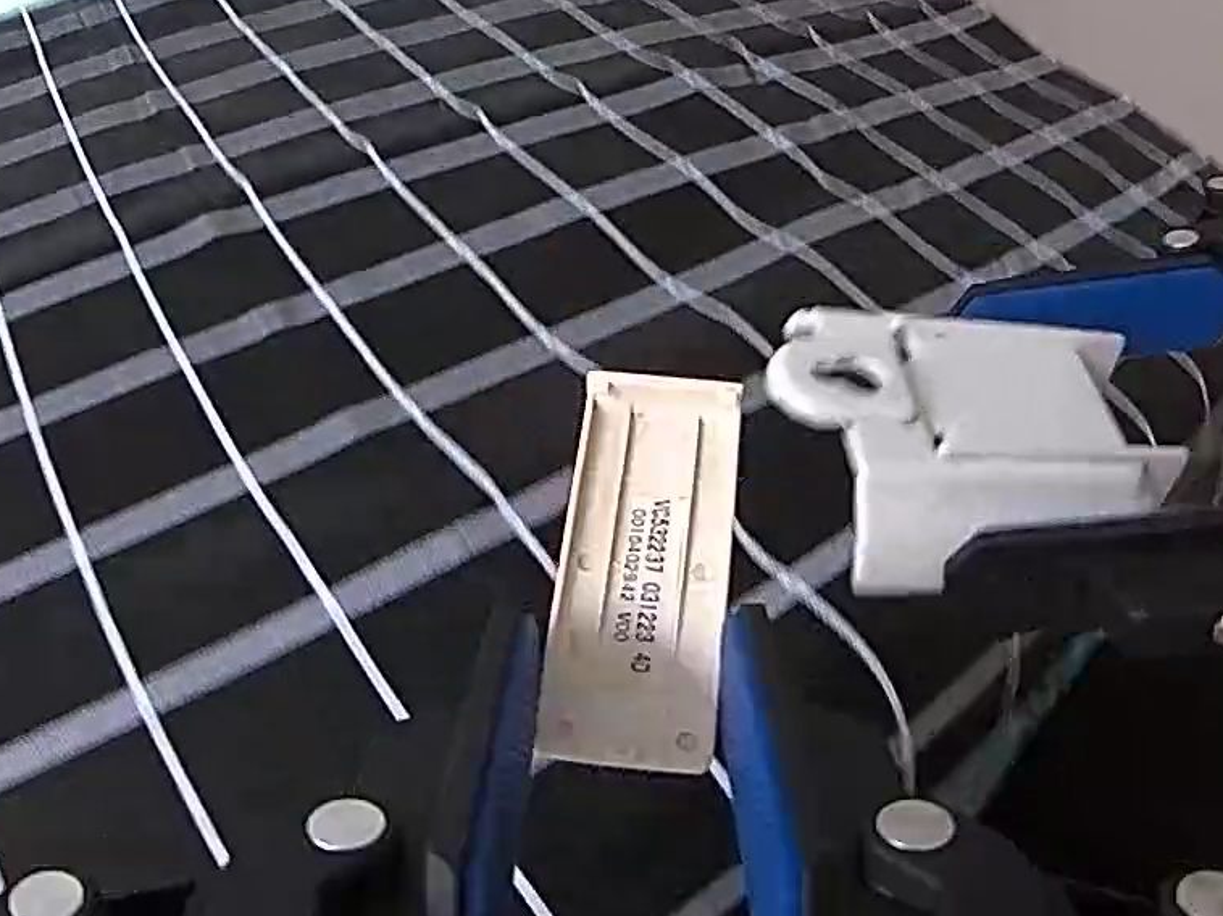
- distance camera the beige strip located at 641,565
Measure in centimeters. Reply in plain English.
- Roughly 13.5 cm from the viewpoint.
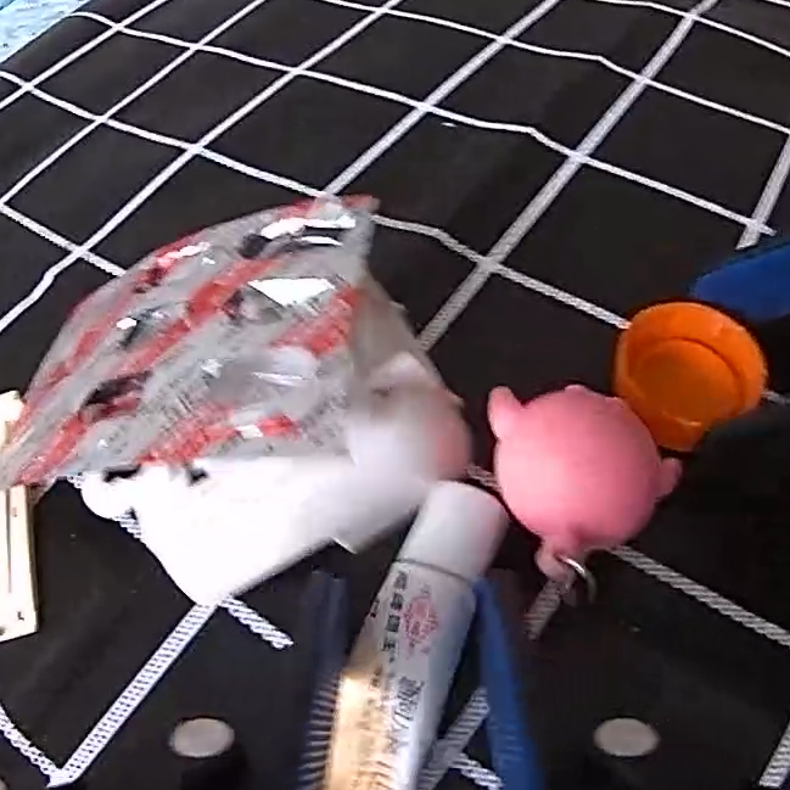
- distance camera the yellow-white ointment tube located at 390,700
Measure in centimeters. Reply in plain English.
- Roughly 11.1 cm from the viewpoint.
